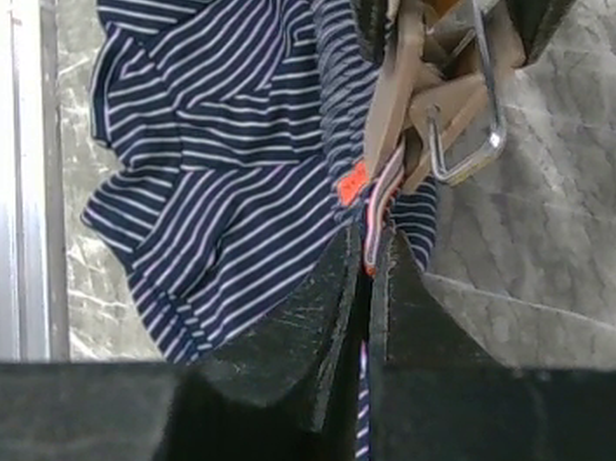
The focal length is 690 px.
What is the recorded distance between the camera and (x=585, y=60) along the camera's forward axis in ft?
0.843

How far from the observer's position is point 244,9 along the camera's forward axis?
0.306m

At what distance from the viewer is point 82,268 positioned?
346mm

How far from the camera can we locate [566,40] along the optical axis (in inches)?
10.24

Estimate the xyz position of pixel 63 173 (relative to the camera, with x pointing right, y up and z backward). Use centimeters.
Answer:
(-11.9, 2.9, -35.3)

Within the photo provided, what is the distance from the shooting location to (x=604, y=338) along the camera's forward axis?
0.255 metres

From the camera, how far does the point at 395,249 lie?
0.424 ft

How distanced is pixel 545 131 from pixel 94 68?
20.6cm

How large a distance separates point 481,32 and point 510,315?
156mm

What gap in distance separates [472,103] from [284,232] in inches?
6.30

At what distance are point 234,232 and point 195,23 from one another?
9.7cm

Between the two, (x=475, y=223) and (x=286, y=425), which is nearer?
(x=286, y=425)

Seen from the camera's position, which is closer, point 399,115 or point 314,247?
point 399,115

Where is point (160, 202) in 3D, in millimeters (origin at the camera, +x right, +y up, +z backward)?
(-64, 13, -316)

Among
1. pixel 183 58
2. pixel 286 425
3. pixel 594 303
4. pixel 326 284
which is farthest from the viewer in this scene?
pixel 183 58

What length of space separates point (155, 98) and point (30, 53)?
9.2 centimetres

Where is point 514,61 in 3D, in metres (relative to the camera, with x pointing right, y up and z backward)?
(0.044, 0.036, -0.140)

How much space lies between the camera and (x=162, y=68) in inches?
12.43

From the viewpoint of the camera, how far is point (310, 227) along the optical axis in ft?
0.967

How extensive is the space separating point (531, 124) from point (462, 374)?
0.251 meters

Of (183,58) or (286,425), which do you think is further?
(183,58)

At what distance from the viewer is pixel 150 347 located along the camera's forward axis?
0.331 m

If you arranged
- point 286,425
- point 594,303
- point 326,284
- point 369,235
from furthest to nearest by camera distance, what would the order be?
point 594,303 > point 369,235 > point 326,284 > point 286,425
